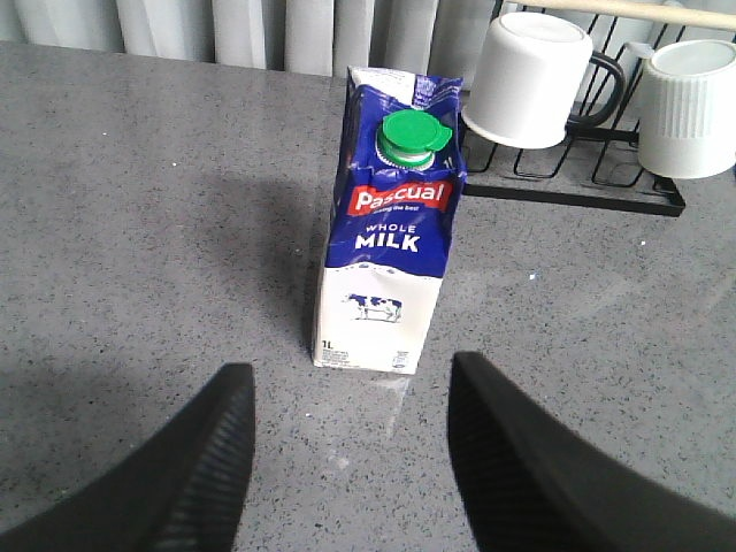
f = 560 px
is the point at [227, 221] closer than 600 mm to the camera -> Yes
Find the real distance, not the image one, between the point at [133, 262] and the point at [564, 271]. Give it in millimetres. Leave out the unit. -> 364
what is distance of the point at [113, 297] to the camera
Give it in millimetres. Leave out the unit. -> 427
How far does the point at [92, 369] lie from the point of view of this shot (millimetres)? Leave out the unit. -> 384
